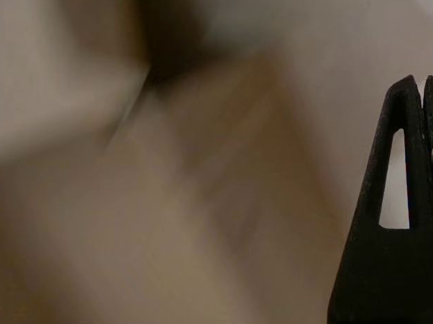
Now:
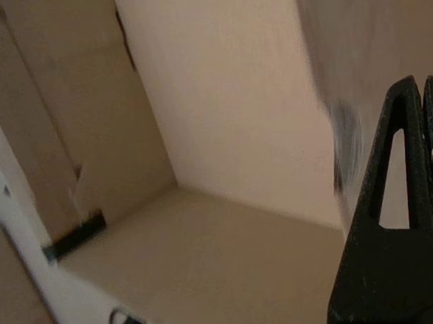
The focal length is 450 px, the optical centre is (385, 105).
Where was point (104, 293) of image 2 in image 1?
out of view
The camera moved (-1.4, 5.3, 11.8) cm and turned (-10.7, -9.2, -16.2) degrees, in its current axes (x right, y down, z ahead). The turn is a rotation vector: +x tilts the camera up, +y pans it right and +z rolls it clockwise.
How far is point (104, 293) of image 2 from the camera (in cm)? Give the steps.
In image 1: out of view, so can't triangulate
Estimated depth ~ 32.6 cm
